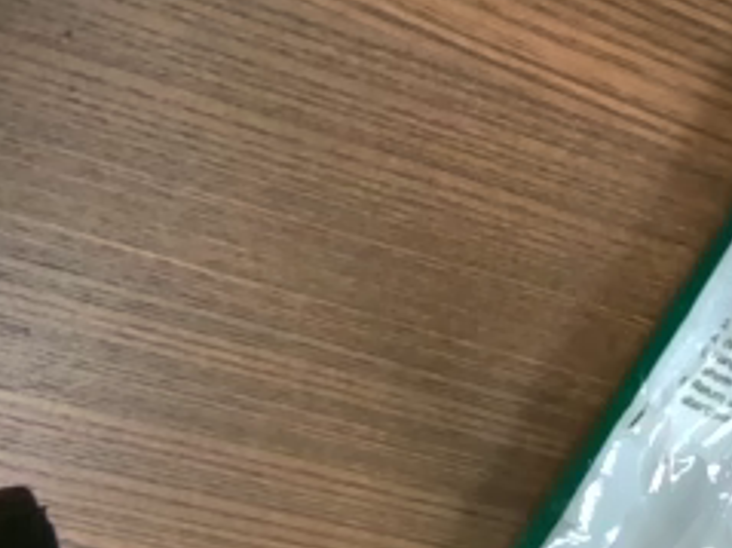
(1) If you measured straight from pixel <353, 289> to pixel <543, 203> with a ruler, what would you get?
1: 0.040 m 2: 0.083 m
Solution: 1
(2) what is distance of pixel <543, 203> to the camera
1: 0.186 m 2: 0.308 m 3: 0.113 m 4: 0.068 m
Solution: 1
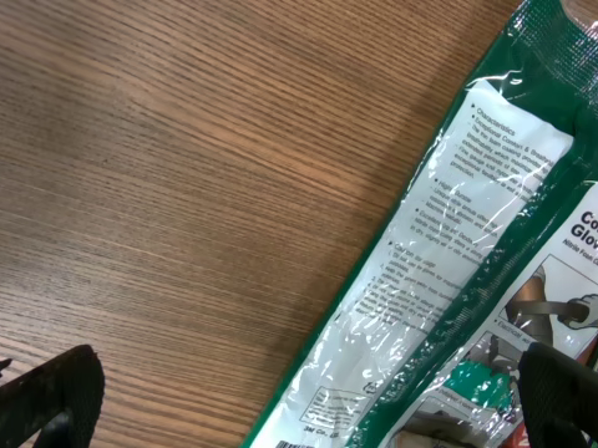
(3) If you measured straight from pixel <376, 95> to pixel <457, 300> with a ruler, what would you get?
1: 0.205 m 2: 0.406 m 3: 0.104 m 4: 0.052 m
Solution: 3
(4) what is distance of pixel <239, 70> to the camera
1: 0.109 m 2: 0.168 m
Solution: 2
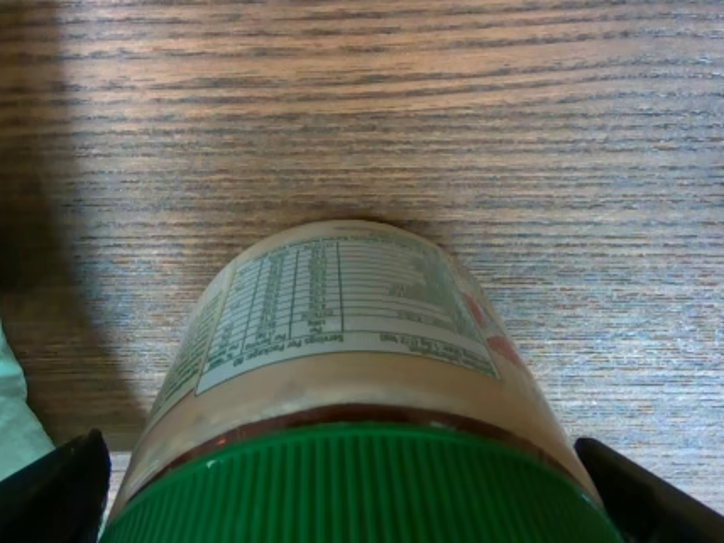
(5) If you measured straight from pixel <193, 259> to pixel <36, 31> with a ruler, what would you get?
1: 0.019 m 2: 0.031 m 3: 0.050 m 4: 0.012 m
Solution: 3
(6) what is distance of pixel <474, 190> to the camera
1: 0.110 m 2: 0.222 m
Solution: 1
